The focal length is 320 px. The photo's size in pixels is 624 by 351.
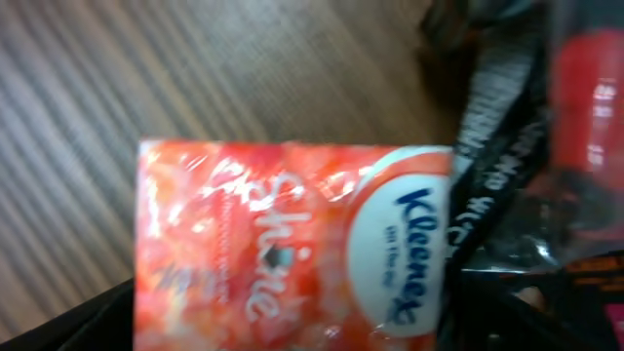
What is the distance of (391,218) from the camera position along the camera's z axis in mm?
67

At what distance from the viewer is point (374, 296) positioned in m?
0.068

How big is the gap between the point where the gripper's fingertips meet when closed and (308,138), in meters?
0.047

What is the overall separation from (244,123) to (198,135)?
0.050ft

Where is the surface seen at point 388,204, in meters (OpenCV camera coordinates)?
(0.017, 0.006, 0.067)

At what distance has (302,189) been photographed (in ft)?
0.217

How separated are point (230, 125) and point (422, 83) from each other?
0.063 m

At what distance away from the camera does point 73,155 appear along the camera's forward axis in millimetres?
102

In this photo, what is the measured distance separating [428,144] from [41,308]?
0.452ft

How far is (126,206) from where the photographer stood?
0.336 feet

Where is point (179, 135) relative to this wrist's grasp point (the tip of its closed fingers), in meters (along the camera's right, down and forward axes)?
(-0.041, -0.048, 0.007)

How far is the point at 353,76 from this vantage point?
0.329 ft

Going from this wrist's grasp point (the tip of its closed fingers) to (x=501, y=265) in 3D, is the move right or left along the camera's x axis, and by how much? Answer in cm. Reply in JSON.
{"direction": "right", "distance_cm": 5.2}

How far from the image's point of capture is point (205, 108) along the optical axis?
0.331 feet

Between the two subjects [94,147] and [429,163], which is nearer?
[429,163]

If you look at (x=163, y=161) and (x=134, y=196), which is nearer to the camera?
(x=163, y=161)

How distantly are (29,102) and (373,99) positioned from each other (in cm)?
11.1

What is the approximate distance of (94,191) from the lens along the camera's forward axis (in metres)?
0.102

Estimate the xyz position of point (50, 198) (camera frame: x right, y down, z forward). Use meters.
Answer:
(-0.085, 0.008, 0.103)

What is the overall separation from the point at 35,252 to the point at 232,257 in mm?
83

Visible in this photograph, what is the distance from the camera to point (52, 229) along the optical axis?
4.06 inches

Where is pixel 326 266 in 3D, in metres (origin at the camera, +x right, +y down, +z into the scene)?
(0.004, 0.019, 0.067)

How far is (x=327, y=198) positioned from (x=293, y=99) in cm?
4.5
